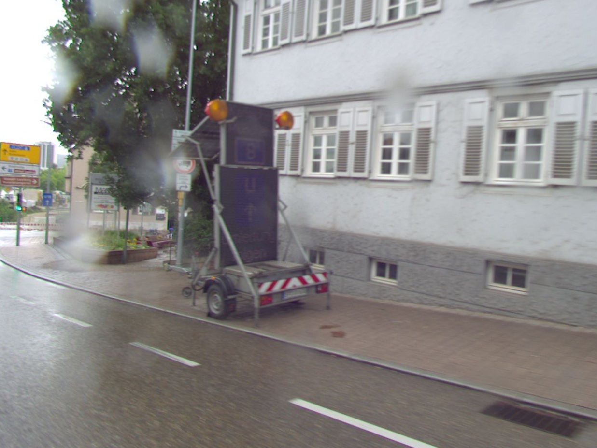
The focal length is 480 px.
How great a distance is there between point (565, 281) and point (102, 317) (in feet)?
49.2

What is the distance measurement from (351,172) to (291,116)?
5.55 ft

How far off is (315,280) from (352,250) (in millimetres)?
1796

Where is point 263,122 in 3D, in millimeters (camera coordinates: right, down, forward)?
(-598, -1747, 8546)

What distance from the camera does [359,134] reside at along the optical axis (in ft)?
31.0

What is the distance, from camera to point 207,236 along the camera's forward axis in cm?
1541

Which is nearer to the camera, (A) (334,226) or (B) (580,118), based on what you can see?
(B) (580,118)

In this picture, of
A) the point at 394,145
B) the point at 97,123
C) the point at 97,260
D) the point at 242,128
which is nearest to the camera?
the point at 242,128

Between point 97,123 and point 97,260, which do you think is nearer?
point 97,123

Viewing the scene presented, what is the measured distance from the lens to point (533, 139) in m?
7.23

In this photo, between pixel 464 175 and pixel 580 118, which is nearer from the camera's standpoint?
pixel 580 118

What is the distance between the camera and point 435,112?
27.0 ft

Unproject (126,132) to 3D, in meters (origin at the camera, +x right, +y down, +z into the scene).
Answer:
(-6.14, -3.22, 18.01)

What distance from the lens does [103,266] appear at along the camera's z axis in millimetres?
17880

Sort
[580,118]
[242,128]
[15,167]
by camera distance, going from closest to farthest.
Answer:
[580,118] → [242,128] → [15,167]

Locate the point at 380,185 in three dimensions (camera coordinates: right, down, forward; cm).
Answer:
(158, -71, 915)

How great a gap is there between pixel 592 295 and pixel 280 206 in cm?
530

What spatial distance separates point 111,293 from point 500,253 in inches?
316

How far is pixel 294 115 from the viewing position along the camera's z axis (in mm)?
8983

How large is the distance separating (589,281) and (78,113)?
17828mm

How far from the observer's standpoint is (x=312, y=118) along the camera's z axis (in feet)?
34.9

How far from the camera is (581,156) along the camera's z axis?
6558mm

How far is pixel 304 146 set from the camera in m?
10.7
